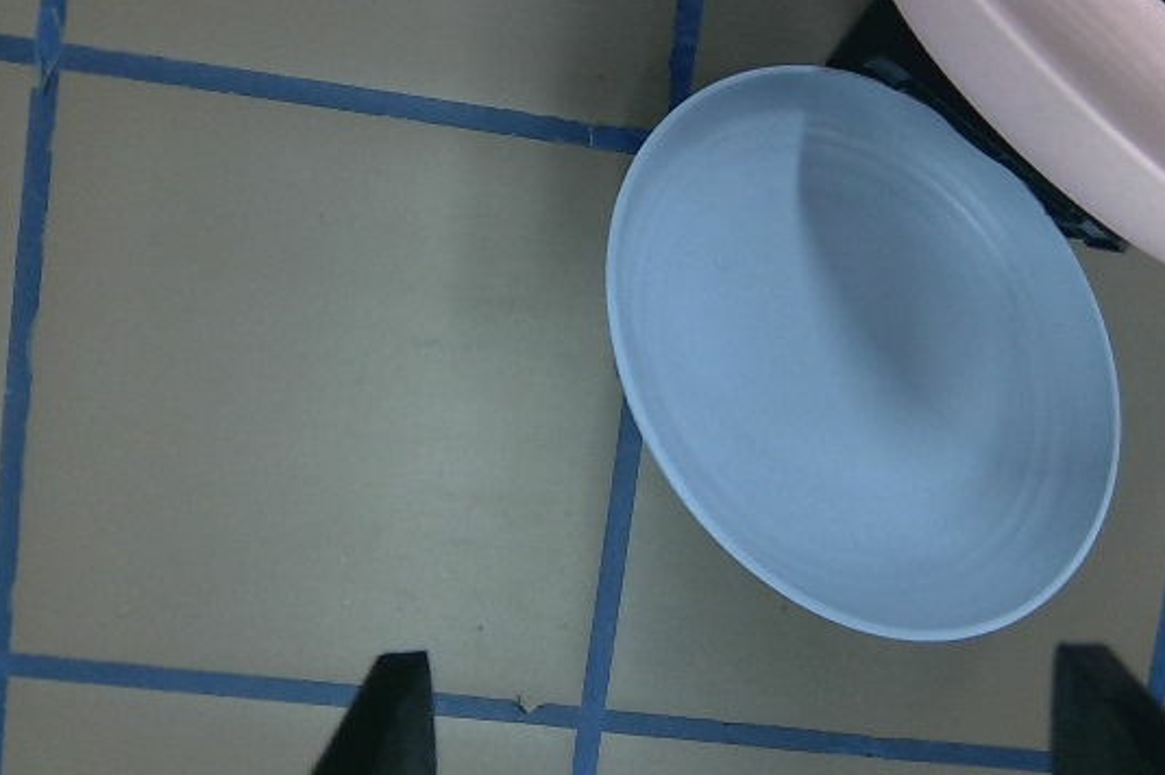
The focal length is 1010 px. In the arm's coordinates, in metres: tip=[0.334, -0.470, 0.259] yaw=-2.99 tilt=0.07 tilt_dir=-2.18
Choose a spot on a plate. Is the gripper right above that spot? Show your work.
Plate: at (865, 368)
Where the gripper would land: (679, 474)
Gap right in the picture ≈ 0.073 m
Gap up in the picture ≈ 0.021 m
Picture right, in the arm's axes = (cos(yaw), sin(yaw)) = (cos(-2.99), sin(-2.99)) = (-0.989, -0.151)
Picture up, in the arm's axes = (-sin(yaw), cos(yaw)) = (0.151, -0.989)
Move = gap right × picture right + gap up × picture up = 0.073 × (-0.989, -0.151) + 0.021 × (0.151, -0.989) = (-0.069, -0.032) m
Target = tip + move = (0.334, -0.470) + (-0.069, -0.032) = (0.265, -0.502) m
Distance to move = √((-0.069)² + (-0.032)²) = 0.076 m
Lined up (within 0.02 m)? 0.076 ≥ 0.02, so no
